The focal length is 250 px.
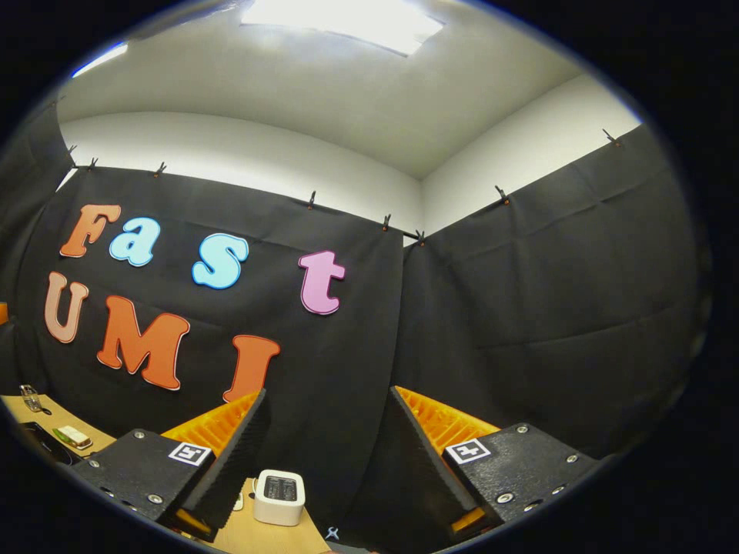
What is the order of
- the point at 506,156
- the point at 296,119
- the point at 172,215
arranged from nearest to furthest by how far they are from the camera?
the point at 172,215 < the point at 506,156 < the point at 296,119

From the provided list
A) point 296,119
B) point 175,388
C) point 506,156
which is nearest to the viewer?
point 175,388

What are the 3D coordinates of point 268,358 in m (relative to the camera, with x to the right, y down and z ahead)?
(-0.303, 0.282, 0.692)

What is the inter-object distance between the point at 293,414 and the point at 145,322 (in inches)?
22.91

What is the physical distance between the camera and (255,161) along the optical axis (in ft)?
5.11

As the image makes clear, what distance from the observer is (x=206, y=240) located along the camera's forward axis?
2.268 ft

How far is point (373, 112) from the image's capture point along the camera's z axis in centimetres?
156.9

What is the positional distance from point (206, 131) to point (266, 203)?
57.36 inches

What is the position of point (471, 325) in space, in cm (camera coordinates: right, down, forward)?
(35.0, 17.3, 79.4)

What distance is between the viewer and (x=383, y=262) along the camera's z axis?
100.5cm

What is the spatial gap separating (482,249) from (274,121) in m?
1.97

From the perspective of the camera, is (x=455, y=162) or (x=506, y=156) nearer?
(x=506, y=156)

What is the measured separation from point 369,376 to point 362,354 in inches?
3.71

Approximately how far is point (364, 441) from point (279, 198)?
3.432 feet

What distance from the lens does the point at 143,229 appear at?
1.955 feet

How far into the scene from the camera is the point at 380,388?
81.8cm

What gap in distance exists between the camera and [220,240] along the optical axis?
713 mm

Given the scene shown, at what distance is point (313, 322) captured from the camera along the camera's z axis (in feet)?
2.63

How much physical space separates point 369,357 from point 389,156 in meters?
1.97

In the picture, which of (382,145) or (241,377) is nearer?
(241,377)

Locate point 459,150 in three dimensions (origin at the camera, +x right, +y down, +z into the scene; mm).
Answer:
(804, -1209, 1810)

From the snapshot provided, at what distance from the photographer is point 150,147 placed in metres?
1.14
